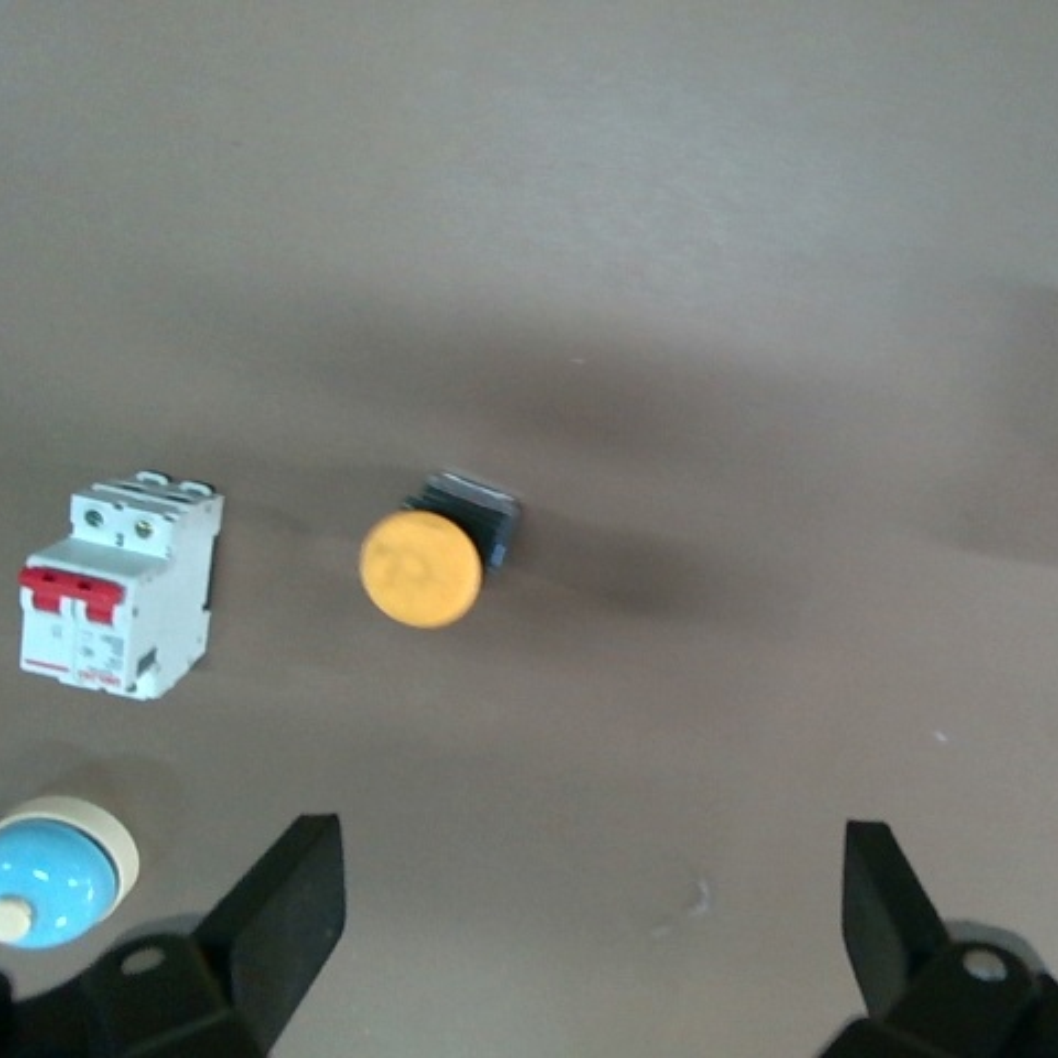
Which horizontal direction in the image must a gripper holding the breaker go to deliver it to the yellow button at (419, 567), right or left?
right

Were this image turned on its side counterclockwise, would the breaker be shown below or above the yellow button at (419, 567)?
below

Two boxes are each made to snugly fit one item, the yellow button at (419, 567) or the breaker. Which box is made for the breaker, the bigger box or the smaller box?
the bigger box

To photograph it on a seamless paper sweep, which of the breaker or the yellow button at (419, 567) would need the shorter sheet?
the yellow button

